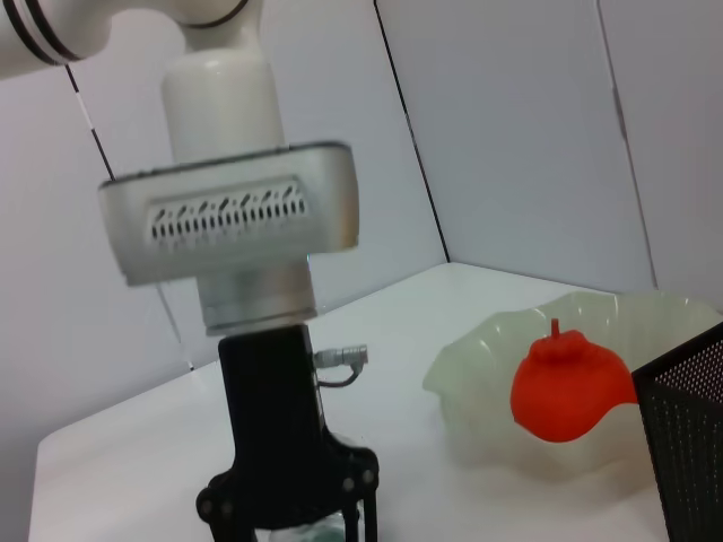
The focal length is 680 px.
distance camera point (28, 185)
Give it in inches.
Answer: approximately 32.3 inches
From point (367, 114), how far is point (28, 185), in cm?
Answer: approximately 44.5 centimetres
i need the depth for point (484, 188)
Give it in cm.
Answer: approximately 88.7 centimetres
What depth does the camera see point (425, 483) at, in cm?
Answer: approximately 50.4 centimetres
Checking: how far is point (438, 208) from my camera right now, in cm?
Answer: approximately 102.1 centimetres
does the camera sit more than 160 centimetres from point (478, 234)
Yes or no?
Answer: no
